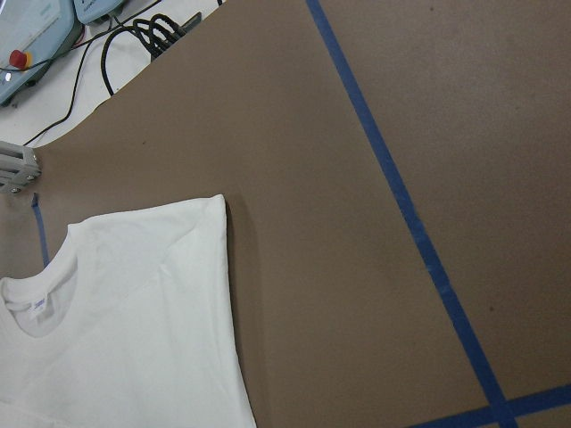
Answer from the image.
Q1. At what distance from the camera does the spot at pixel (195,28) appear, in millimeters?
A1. 416 millimeters.

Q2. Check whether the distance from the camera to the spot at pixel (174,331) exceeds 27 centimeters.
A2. Yes.

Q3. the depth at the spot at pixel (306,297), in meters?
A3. 0.320 meters.

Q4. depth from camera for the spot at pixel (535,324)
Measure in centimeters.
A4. 24.7 centimeters.

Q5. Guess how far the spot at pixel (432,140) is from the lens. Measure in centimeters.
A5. 29.1 centimeters.

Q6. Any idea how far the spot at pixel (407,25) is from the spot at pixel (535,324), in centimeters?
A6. 22.6 centimeters.

